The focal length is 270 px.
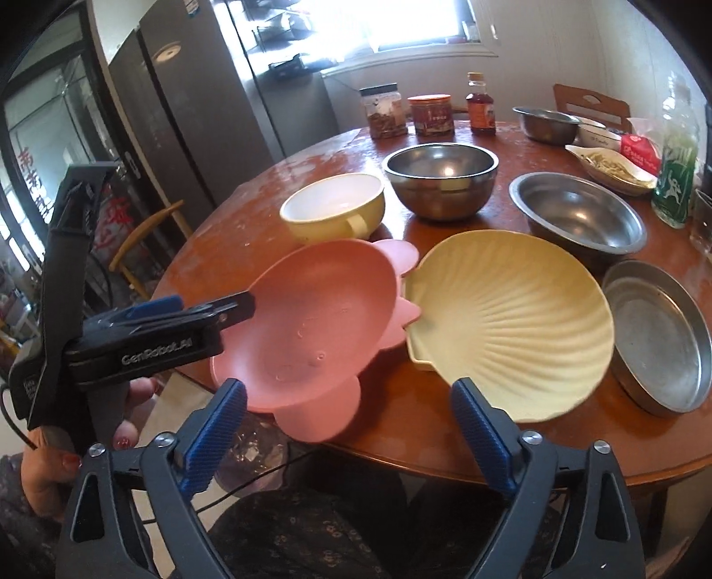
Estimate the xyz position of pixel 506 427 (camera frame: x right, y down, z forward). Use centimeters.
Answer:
(5.0, 3.9, 7.2)

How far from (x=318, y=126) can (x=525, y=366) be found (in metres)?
1.396

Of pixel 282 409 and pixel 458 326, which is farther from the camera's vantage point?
pixel 458 326

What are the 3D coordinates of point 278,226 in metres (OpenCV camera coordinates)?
(-0.099, -0.107, 0.356)

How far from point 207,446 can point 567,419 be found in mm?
177

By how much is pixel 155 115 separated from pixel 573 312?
164.6cm

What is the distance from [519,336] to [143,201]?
1.929 meters

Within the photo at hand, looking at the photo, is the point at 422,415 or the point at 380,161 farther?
the point at 380,161

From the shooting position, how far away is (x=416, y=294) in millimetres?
184

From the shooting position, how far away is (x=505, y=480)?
57mm

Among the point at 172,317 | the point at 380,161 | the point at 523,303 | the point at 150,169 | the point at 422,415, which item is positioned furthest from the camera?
the point at 150,169

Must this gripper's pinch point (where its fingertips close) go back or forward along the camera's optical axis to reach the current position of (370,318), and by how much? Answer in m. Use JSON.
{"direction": "forward", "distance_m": 0.057}

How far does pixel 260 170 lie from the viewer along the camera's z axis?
97.5 cm

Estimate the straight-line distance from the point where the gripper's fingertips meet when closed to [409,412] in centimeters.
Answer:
4.5

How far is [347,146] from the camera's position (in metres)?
0.596

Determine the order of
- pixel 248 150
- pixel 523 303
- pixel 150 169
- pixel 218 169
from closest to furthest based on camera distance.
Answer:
pixel 523 303
pixel 248 150
pixel 218 169
pixel 150 169

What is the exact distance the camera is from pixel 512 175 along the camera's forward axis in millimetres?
315

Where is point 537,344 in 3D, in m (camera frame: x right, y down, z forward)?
(0.118, 0.025, 0.143)

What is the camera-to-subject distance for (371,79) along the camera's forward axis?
1.076m

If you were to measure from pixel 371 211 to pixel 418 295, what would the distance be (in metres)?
0.105

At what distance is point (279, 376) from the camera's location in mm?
183

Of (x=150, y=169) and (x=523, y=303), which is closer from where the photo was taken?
(x=523, y=303)

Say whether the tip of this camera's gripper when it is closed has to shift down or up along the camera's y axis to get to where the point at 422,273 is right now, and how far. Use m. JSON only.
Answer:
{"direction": "up", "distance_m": 0.059}

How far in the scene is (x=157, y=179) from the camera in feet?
3.992

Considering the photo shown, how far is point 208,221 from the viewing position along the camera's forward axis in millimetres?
477

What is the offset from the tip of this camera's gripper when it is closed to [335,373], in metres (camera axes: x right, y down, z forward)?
(-0.011, 0.006, 0.036)

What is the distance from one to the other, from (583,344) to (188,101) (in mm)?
1385
